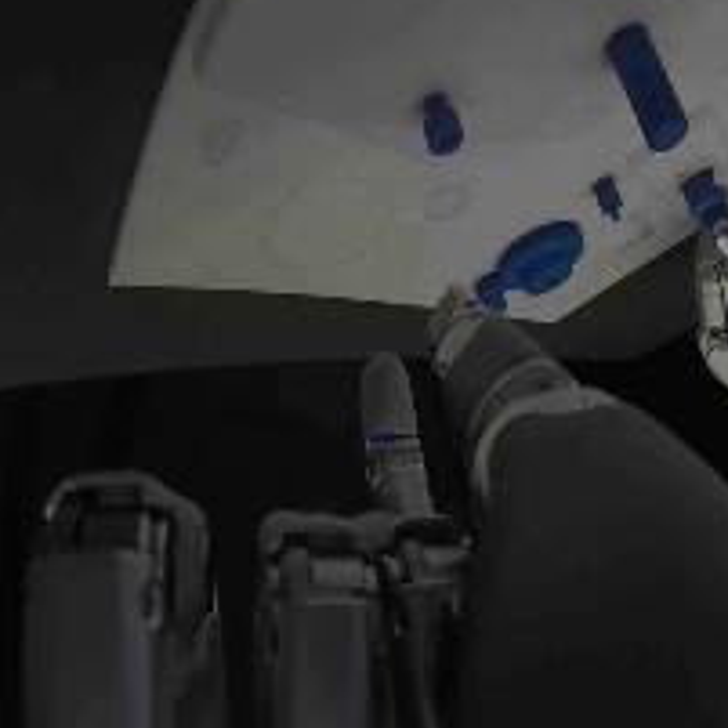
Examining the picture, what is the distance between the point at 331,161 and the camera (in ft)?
0.649

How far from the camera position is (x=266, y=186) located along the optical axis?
0.656 ft

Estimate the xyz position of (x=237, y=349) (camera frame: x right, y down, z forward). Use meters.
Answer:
(-0.083, -0.009, 0.322)

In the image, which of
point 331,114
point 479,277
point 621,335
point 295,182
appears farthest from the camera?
point 621,335

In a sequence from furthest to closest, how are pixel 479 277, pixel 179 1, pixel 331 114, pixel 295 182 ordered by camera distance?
pixel 479 277 > pixel 295 182 > pixel 331 114 > pixel 179 1

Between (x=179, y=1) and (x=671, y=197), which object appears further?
(x=671, y=197)

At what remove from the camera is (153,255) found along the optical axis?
21.5 cm

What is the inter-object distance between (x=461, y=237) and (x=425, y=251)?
22 millimetres

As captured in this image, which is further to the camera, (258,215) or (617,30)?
(258,215)

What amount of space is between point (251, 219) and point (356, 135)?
2.58 inches

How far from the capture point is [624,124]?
0.211m

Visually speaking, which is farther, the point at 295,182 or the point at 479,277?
the point at 479,277

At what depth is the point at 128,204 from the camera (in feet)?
0.615

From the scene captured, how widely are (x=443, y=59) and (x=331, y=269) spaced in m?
0.134

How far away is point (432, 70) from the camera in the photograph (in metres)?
0.152

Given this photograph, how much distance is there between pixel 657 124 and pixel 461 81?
0.220ft

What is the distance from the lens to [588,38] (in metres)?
0.147

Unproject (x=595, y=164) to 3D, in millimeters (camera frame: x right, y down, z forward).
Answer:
(119, -91, 238)

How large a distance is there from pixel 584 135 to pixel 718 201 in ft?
0.446

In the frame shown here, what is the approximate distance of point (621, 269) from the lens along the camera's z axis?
37.7 centimetres

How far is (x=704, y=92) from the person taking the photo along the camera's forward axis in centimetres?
19.4

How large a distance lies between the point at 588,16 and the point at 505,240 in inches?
6.31

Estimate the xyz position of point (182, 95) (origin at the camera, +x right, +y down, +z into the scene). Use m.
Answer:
(-0.062, -0.070, 0.153)
